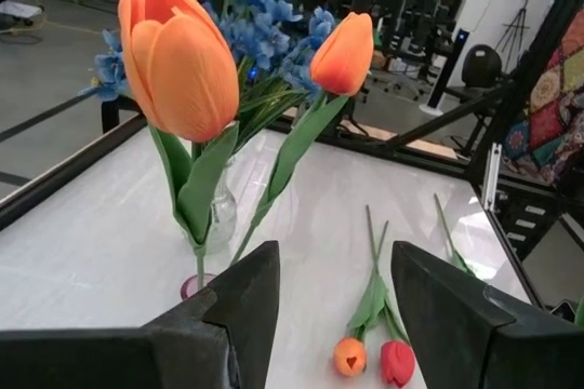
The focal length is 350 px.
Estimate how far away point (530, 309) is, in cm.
6.4
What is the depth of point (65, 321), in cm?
35.1
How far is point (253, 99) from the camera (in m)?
0.353
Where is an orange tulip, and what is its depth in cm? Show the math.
Position in the image: (182, 75)
Edge pixels: (127, 74), (234, 64)
Apparent size = sqrt((234 - 127)^2 + (74 - 64)^2) = 107 px
Physical size ≈ 3.1 cm
Distance from the camera = focal length * physical size / apparent size = 350 * 3.1 / 107 = 10.1 cm
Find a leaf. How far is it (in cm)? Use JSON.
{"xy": [196, 193], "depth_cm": 15.5}
